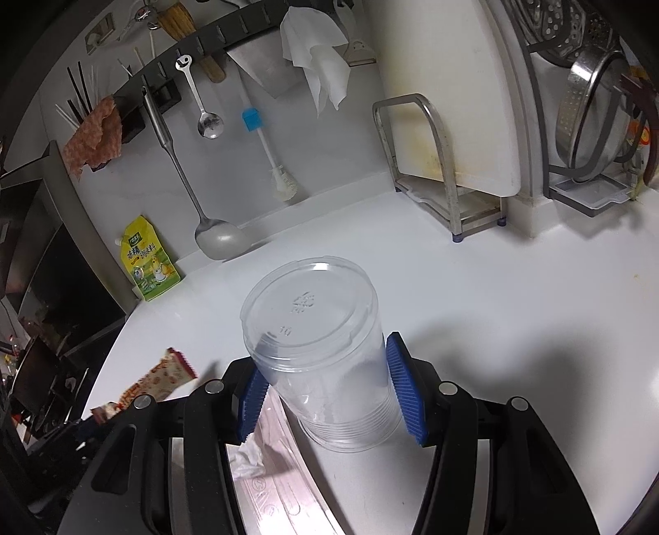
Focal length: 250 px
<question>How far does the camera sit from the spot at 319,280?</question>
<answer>9.0 cm</answer>
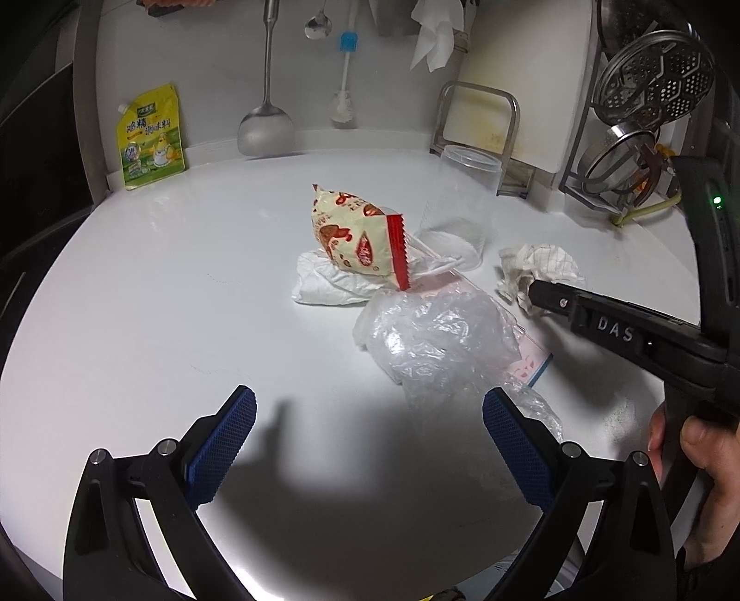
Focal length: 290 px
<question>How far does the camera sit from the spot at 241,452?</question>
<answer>11.5 cm</answer>
